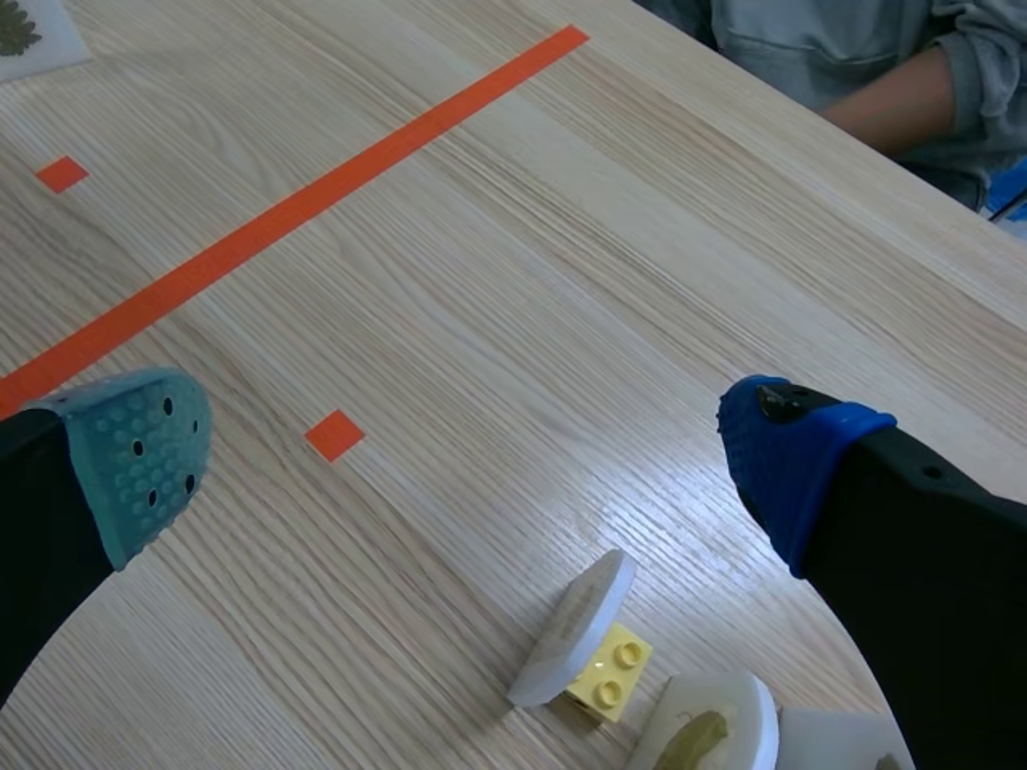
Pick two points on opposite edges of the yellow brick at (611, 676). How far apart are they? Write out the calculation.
Real size ≈ 3.2 cm
Endpoints: (588, 709), (638, 638)
Size in the image = √((638 − 588)² + (709 − 638)²) = 87 px
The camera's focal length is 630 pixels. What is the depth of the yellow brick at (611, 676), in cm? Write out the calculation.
Distance = focal length × real size / size in the image = 630 × 3.2 / 87 = 23.2 cm
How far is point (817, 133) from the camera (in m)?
0.434
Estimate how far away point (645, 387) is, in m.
0.321
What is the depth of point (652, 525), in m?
0.288
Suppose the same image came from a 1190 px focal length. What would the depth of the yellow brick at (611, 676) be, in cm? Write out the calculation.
Distance = focal length × real size / size in the image = 1190 × 3.2 / 87 = 43.8 cm
